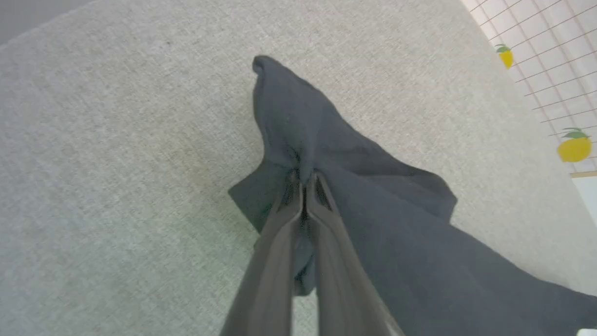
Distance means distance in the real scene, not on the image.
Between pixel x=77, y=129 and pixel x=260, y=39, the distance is 5.3 in.
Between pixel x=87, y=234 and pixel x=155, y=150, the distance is 2.2 in.
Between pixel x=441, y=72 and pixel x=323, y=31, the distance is 5.6 in.
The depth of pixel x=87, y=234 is 4.8 in.
